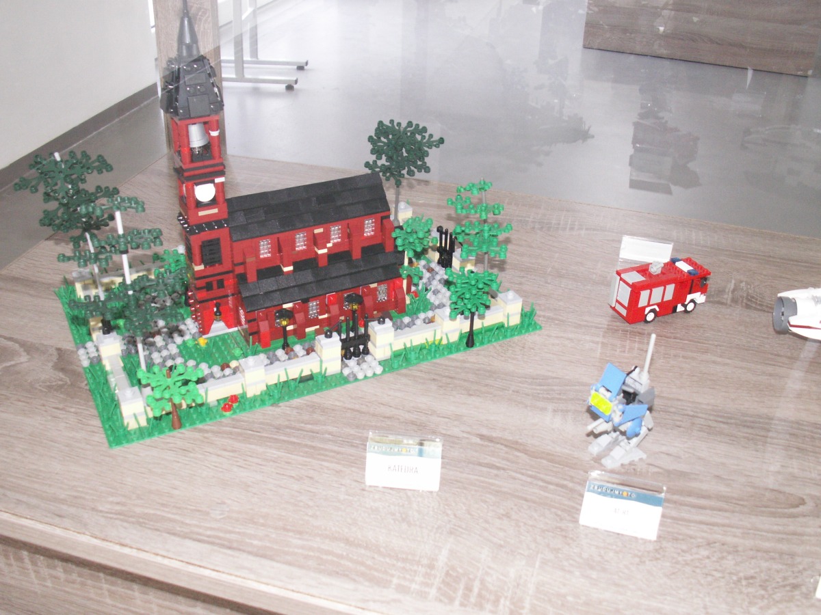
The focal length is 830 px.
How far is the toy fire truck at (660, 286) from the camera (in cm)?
78.8
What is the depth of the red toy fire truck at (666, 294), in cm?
78.8
